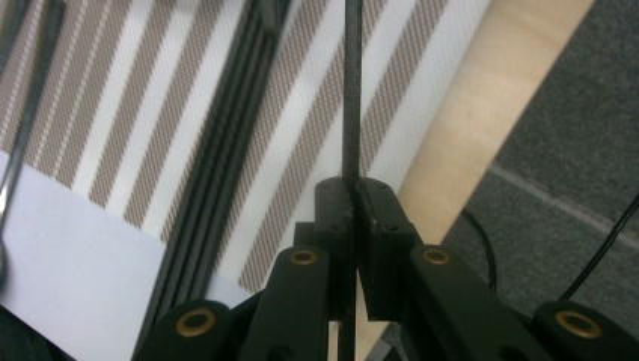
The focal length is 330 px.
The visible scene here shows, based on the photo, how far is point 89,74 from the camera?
0.164m

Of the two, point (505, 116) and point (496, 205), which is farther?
point (496, 205)

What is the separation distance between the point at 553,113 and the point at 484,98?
2.235 feet

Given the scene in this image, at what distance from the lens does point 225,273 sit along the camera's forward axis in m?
0.157

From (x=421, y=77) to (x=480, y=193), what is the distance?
2.176ft

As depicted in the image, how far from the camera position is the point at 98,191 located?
167mm

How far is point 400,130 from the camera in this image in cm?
13.8

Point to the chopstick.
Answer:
[350, 83]

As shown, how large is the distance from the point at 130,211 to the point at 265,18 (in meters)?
0.114

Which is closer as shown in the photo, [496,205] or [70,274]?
[70,274]

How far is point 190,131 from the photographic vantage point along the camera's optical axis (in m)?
0.155

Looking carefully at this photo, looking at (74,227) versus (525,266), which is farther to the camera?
(525,266)

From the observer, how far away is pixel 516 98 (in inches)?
5.69

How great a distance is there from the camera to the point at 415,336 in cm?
6.8

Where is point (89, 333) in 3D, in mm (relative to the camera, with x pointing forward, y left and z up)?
(173, 122, -81)

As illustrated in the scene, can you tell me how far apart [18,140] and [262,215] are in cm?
14.2

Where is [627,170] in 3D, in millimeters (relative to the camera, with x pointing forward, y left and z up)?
(662, -628, 20)

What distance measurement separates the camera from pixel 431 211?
15.5 centimetres
